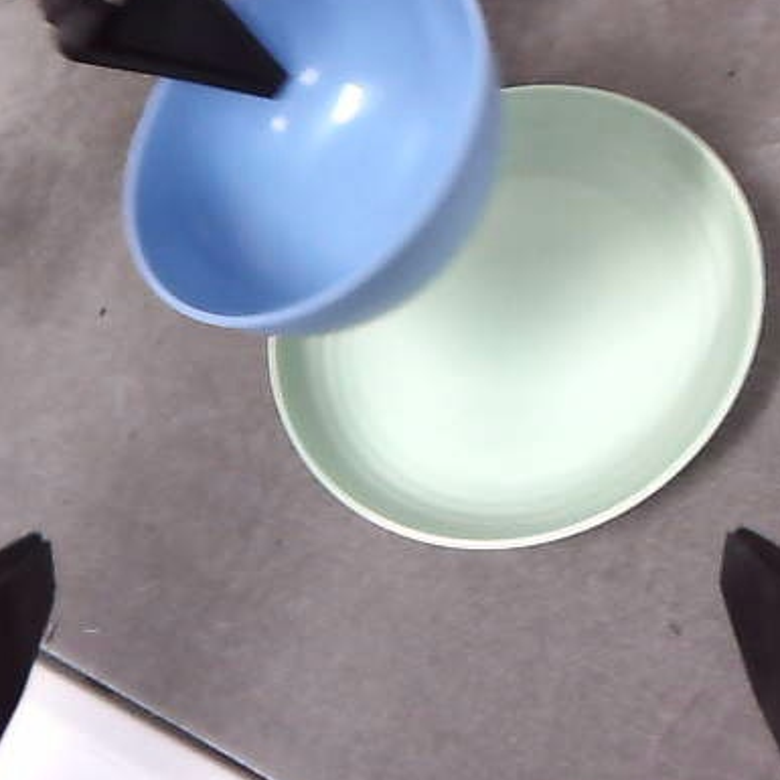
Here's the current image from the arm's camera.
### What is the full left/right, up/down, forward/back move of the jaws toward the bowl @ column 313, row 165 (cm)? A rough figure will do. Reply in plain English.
The move is 3 centimetres left, 1 centimetre up and 24 centimetres forward.

